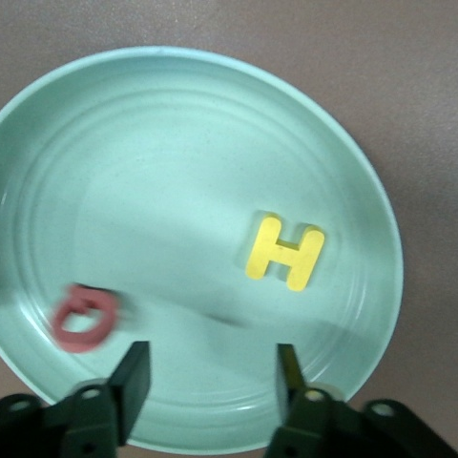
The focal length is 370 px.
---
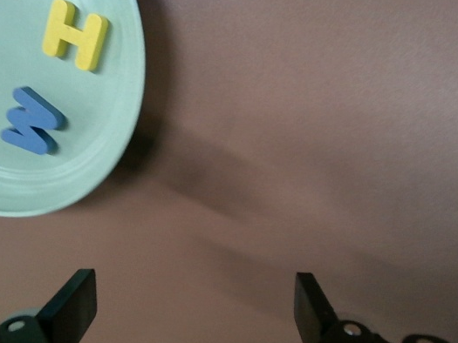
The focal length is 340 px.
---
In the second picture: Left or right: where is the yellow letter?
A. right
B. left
B.
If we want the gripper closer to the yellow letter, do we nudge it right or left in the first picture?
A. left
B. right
B.
